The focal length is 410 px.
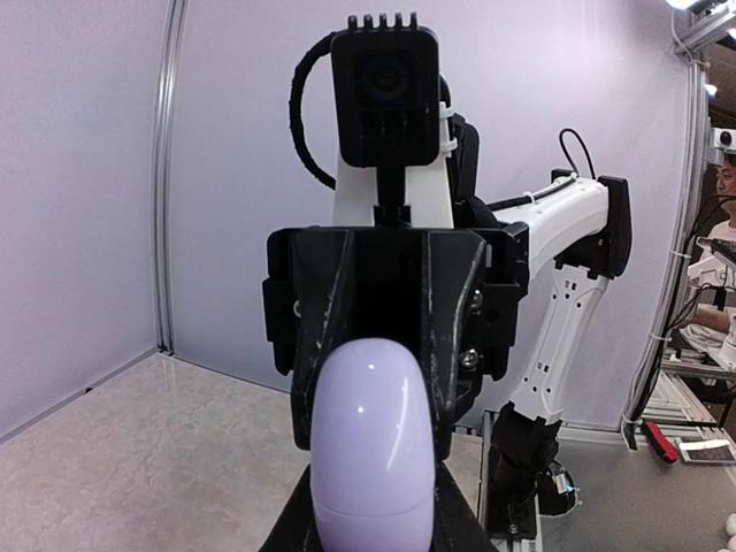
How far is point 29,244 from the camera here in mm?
503

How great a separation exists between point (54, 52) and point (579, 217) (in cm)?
79.5

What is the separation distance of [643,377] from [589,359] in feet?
0.387

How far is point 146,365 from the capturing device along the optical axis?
76.1 centimetres

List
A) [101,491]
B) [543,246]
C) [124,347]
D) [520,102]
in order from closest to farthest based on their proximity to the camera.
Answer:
[543,246], [101,491], [520,102], [124,347]

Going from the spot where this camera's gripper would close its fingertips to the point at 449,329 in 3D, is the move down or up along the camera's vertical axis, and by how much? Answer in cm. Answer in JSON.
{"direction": "up", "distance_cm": 3.7}

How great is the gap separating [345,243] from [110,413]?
0.677m

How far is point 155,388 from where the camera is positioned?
2.260 feet

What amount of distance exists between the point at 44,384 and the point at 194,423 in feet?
0.998

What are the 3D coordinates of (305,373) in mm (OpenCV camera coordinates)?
(-15, 23, 96)

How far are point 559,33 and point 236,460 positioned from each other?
2.777ft

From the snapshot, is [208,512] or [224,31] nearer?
[208,512]

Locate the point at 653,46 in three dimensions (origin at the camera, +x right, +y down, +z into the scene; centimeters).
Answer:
(48.3, -39.1, 49.2)

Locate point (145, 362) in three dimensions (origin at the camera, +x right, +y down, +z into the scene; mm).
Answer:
(-477, 183, 765)

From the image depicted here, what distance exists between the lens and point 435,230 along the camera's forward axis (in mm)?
142

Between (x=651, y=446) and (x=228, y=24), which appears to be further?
(x=228, y=24)

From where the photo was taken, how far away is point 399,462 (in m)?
0.063

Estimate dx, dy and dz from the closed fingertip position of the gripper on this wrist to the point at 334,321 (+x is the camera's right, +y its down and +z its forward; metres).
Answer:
(-0.010, -0.039, 0.011)

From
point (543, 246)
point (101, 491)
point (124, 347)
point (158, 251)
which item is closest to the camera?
point (543, 246)

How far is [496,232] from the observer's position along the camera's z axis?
15.5cm

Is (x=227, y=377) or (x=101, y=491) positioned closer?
(x=101, y=491)

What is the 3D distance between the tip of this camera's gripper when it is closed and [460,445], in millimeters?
604

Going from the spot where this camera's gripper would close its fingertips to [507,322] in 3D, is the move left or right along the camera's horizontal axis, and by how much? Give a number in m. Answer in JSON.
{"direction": "right", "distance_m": 0.052}

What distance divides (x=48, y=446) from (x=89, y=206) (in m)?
0.431

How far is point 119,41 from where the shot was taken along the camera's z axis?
0.584m

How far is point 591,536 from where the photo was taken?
1.360 feet

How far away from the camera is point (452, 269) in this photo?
0.121 metres
